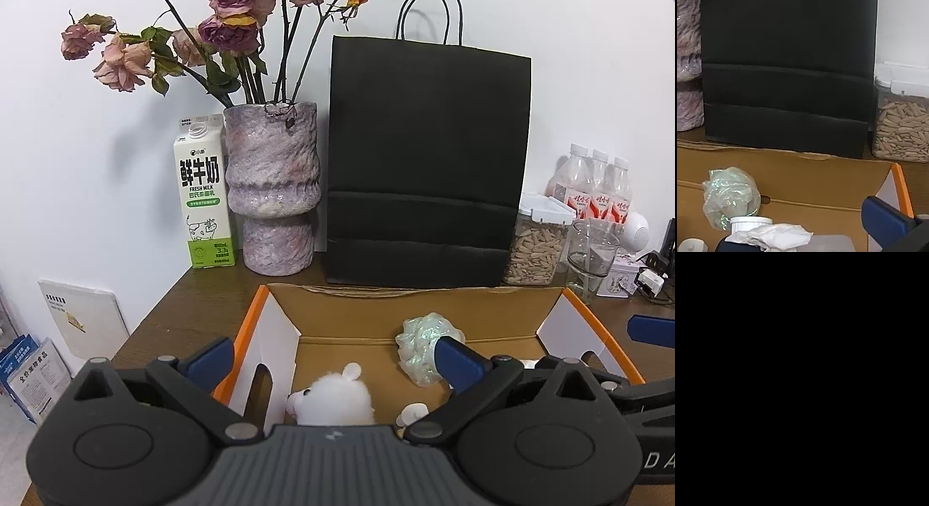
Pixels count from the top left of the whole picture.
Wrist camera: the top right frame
- Distance, the crumpled tissue near (779, 240) to the seed jar near (905, 117)?
A) 10.7in
B) 5.8in
C) 3.2in
D) 1.7in
- A)
- Guess how far the seed jar near (905, 117) is from the lens.
A) 15.7in
B) 8.3in
- A)
- In this picture, how far from the camera is the point at (741, 59)?
A) 16.2in
B) 23.5in
C) 7.7in
D) 11.2in
- A)
- does the point at (791, 33) sit closer to the lens than the crumpled tissue near (779, 240) does
A) No
B) Yes
- A)
- Between the point at (687, 209) and the point at (748, 232), which is at greater depth?
A) the point at (687, 209)
B) the point at (748, 232)
- A)
- How long would a straight line from the point at (760, 238) to the point at (871, 23) be?
A) 21.4in
B) 41.8in
C) 5.6in
D) 11.0in
- D)
